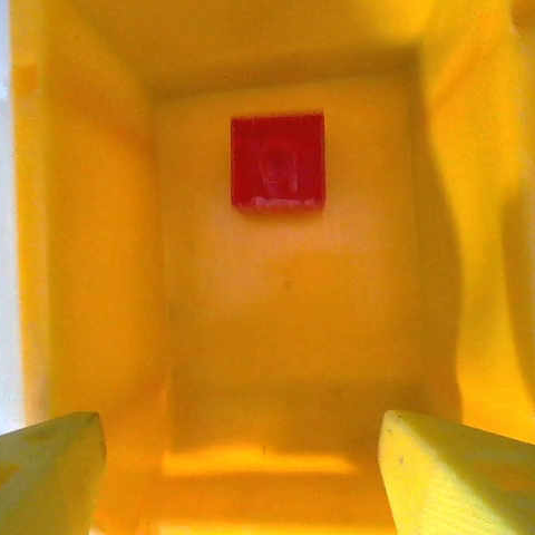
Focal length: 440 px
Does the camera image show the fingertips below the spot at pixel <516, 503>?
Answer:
no
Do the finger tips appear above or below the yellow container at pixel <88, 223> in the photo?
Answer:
below
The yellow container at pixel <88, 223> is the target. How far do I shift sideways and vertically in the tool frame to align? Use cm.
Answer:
left by 4.3 and up by 3.0
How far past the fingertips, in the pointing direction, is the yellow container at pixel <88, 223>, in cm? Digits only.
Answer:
4.7
